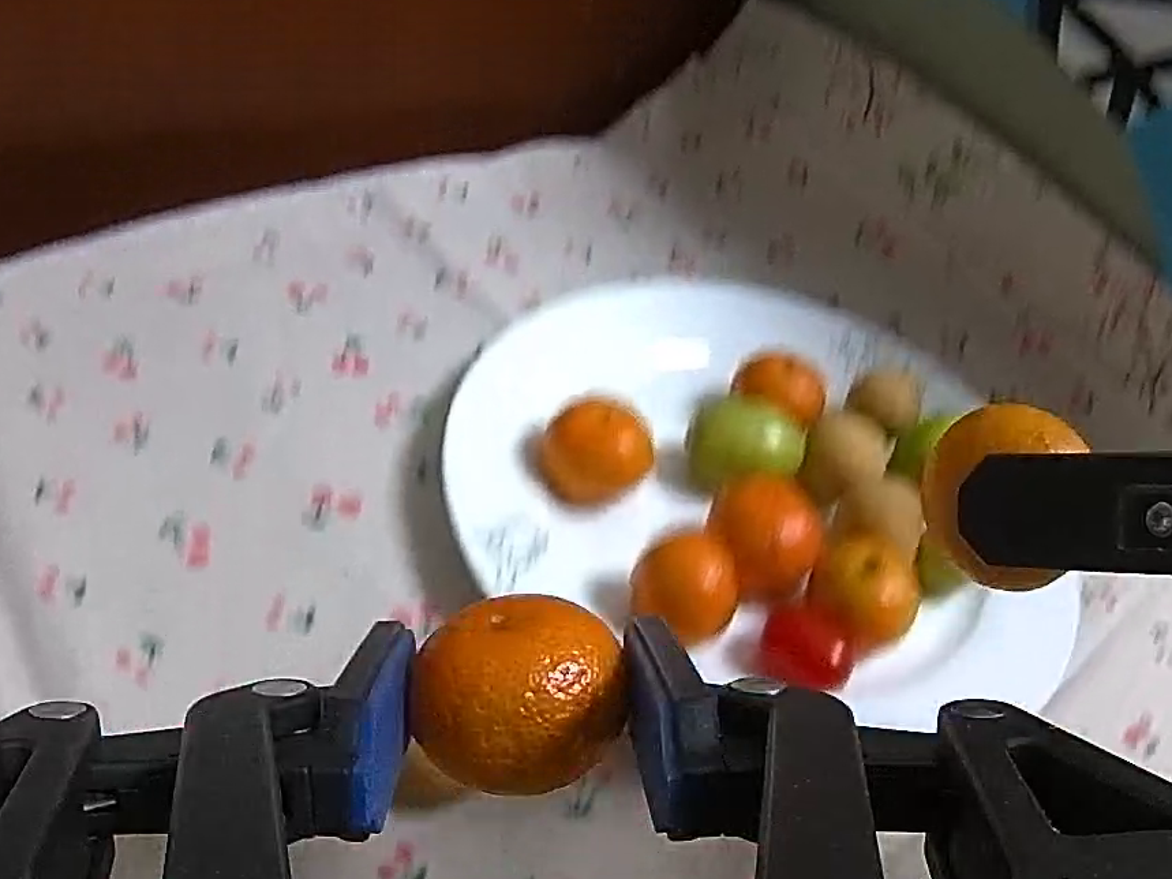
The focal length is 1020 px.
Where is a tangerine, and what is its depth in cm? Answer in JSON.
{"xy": [521, 695], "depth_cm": 13.0}
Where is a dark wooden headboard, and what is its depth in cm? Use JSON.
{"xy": [253, 30], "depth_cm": 37.8}
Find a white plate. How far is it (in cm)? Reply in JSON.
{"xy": [525, 399], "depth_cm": 31.7}
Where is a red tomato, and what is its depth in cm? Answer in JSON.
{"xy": [804, 640], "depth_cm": 25.0}
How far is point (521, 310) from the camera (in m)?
0.372
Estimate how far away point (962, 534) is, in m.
0.163
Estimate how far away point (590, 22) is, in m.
0.447
